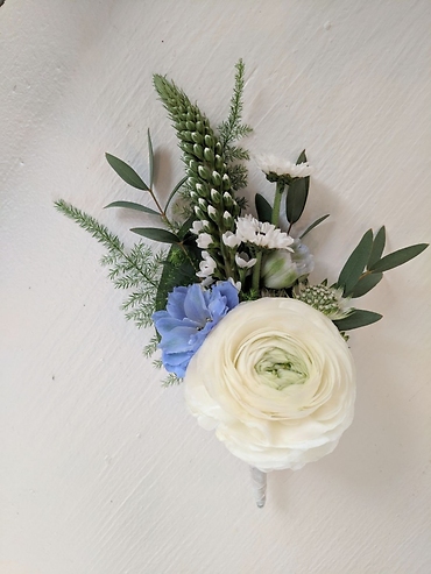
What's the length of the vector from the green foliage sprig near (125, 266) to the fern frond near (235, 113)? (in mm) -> roughly 60 mm
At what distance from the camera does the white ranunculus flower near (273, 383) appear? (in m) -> roughly 0.174 m
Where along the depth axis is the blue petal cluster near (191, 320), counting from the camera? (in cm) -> roughly 18.9 cm
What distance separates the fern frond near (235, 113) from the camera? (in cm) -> roughly 20.1 cm
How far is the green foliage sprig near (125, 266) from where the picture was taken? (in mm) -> roughly 218 mm
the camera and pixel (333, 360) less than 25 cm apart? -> yes
